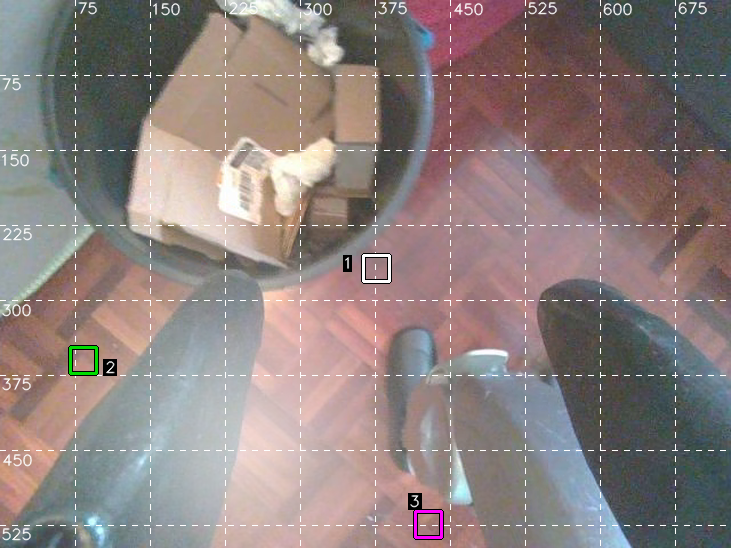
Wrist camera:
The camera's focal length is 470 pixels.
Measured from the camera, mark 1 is 628 mm away.
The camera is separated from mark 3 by 620 mm.
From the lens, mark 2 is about 608 mm away.
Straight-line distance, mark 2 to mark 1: 413 mm.
